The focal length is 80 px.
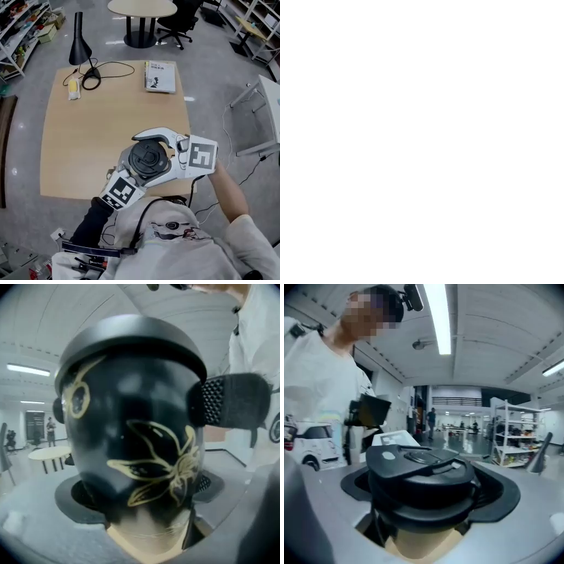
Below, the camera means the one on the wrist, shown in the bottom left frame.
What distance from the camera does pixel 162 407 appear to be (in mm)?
111

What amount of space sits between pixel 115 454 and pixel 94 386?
10.6 centimetres

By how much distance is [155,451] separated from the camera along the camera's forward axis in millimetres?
112

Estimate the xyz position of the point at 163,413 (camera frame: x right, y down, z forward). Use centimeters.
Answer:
(3.2, -1.4, 11.2)

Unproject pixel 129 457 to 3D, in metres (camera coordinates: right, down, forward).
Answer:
(-0.015, 0.048, 0.110)

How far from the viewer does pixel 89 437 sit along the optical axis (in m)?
0.12

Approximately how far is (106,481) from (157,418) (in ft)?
0.42

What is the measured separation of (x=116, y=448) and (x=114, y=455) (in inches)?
0.41

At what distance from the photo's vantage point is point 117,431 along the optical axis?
11.1 centimetres

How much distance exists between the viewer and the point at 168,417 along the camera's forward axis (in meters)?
0.11

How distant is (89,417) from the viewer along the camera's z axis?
114mm

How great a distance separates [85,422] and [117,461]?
7.7cm

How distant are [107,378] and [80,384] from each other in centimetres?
5.2

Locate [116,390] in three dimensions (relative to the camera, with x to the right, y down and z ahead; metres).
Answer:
(-0.033, -0.047, 0.110)

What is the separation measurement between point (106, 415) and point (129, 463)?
76 millimetres

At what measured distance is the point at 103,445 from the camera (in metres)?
0.11

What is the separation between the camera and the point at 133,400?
0.11m

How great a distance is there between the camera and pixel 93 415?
113 mm
